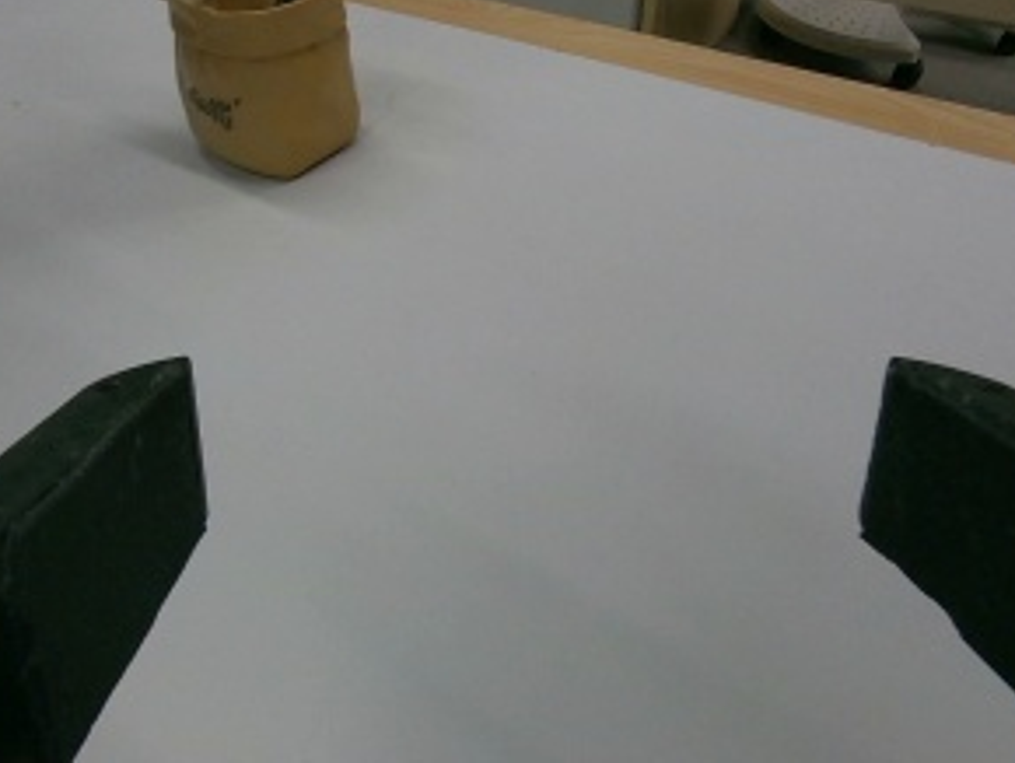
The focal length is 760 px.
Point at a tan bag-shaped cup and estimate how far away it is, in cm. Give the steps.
Position in the image: (267, 89)
Opposite edges: (180, 73), (346, 49)
Size in pixels = √((346 - 180)² + (73 - 49)²) = 168 px
Actual size ≈ 7.3 cm
Depth = focal length · actual size / size in pixels = 760 · 7.3 / 168 = 33.0 cm
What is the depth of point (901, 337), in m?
0.264
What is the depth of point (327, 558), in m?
0.209
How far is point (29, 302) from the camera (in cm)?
29.3
